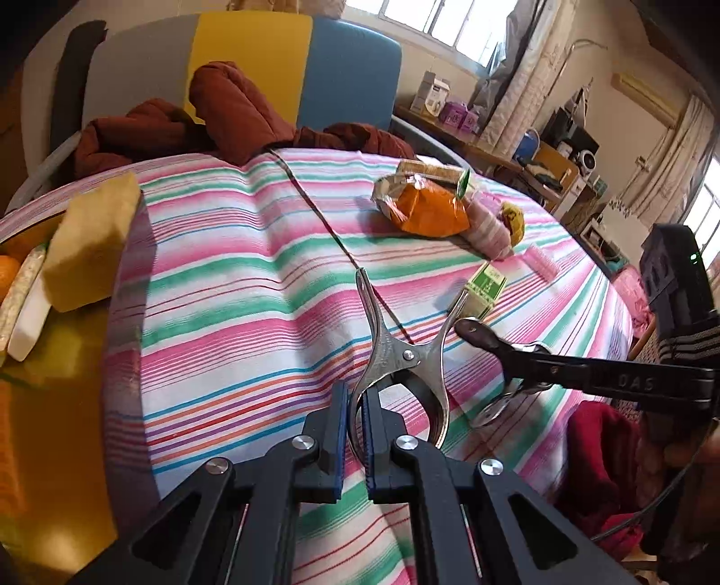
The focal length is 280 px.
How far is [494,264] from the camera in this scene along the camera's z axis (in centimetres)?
31.7

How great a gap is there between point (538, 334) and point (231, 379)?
0.292 m

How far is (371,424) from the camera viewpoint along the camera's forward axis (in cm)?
8.7

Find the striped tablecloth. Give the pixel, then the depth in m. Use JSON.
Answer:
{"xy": [234, 279], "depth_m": 0.186}

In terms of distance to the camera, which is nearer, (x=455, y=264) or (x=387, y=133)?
(x=455, y=264)

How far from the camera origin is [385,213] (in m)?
0.257

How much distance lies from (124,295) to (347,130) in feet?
1.646

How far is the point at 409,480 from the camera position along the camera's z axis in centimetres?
6.7

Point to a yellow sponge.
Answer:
(90, 238)

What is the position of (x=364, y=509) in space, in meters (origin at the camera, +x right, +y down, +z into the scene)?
(0.005, 0.104, 0.120)

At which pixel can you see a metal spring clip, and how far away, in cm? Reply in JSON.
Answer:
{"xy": [396, 355], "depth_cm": 12.4}

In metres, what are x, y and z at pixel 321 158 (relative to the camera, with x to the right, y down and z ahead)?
(-0.050, -0.232, 0.365)

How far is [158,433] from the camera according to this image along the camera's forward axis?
10.9cm

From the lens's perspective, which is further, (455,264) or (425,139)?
(425,139)

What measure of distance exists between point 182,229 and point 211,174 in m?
0.117

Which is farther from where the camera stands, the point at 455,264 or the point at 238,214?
the point at 455,264

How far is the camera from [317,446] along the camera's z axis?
0.253 feet

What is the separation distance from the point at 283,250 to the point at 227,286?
0.061 metres

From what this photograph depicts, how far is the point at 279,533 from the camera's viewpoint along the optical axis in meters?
0.043

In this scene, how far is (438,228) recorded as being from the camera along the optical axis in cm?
28.1
